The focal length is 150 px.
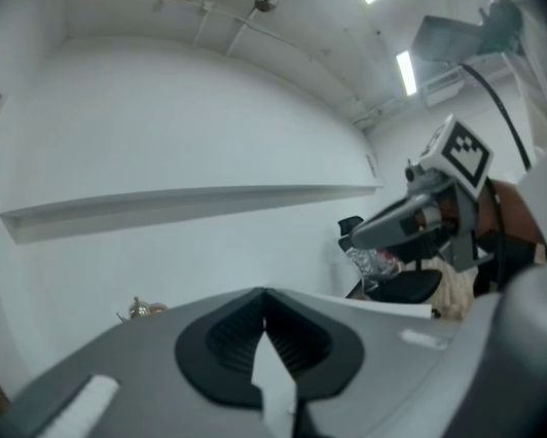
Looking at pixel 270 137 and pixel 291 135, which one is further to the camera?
pixel 291 135

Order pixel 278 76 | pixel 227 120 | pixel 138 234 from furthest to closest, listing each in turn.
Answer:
pixel 278 76 > pixel 227 120 > pixel 138 234

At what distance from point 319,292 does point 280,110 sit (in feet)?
6.019

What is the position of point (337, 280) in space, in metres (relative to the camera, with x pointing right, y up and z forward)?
(0.732, -0.692, 1.654)

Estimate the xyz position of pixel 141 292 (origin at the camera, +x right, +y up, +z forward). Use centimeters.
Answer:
(-66.2, -38.5, 59.3)

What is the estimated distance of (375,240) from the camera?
158 millimetres

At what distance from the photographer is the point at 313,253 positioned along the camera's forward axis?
1448 mm

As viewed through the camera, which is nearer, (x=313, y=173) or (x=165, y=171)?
(x=165, y=171)

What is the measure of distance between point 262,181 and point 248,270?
2.001ft

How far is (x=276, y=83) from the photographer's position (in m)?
1.458

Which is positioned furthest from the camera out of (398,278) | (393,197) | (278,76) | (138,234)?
(393,197)

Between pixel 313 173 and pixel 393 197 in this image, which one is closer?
pixel 313 173

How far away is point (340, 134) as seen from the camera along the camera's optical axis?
2.240 metres

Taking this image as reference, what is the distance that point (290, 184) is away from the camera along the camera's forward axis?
1191 millimetres

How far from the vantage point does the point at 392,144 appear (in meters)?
3.005

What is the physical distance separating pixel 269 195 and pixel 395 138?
12.335 feet

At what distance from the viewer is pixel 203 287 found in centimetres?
80.3

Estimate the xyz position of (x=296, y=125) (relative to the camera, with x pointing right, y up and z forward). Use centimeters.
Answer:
(25.4, 96.7, 147.1)

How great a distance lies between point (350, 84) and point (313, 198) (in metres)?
2.261

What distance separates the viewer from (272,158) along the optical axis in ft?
3.725

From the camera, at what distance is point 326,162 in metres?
1.661

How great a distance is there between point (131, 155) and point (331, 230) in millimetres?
1829

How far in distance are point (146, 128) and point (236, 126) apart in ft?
1.945
